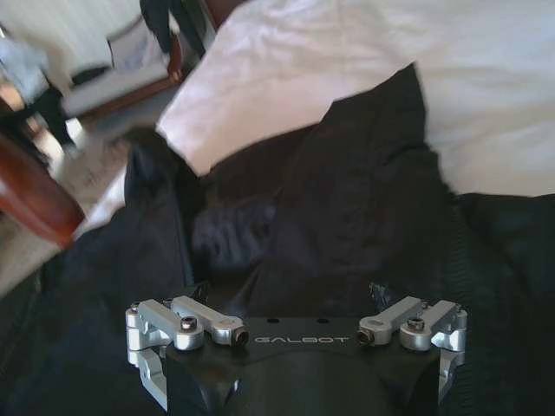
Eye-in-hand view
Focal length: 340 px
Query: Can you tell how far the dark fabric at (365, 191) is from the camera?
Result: 10 in from the camera.
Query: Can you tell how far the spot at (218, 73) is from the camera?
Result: 32 in from the camera.
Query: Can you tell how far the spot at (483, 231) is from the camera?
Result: 9 in from the camera.
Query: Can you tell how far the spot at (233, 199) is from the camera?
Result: 12 in from the camera.
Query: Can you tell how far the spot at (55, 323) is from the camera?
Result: 12 in from the camera.
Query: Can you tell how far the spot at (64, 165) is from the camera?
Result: 120 in from the camera.
